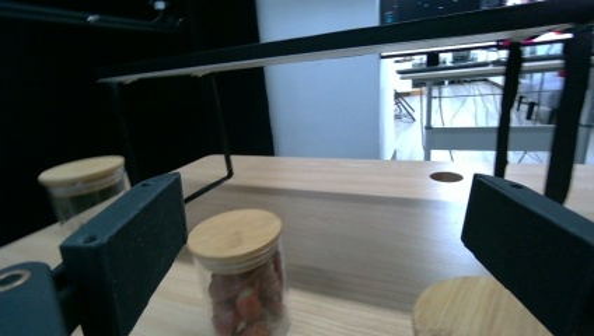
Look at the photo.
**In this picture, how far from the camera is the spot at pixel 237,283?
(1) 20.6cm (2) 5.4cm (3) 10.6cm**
1

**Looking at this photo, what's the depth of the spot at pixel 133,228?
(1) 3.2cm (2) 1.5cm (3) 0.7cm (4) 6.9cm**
4

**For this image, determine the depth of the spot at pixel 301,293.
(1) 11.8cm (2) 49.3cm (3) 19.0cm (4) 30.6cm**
4

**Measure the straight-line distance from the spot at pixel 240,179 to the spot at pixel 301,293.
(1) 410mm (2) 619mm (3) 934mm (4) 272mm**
1

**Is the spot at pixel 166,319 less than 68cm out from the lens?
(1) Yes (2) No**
1

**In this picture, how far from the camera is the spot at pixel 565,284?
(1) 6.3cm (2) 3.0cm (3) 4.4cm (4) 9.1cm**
1

